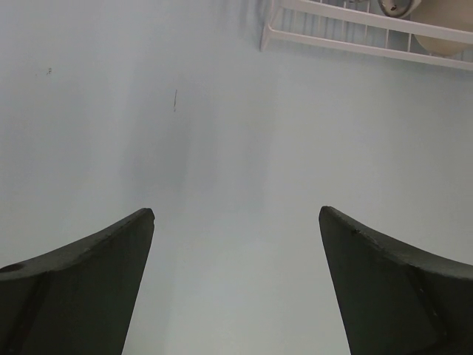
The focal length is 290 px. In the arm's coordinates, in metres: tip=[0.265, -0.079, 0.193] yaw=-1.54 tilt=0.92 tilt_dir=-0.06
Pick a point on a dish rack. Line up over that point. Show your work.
Dish rack: pixel (293, 26)
Spot straight below the gripper: (219, 200)
Gap right in the image ≈ 0.088 m
Gap up in the image ≈ 0.206 m
Image right, in the arm's axes = (cos(yaw), sin(yaw)) = (cos(-1.54), sin(-1.54)) = (0.031, -1.000)
Image up, in the arm's axes = (-sin(yaw), cos(yaw)) = (1.000, 0.031)
Move = gap right * image right + gap up * image up = 0.088 * (0.031, -1.000) + 0.206 * (1.000, 0.031) = (0.209, -0.082) m
New position = tip + move = (0.265, -0.079) + (0.209, -0.082) = (0.474, -0.161) m
Distance to move = sqrt(0.209^2 + (-0.082)^2) = 0.225 m
Already lined up (within 0.02 m)? 0.225 >= 0.02, so no
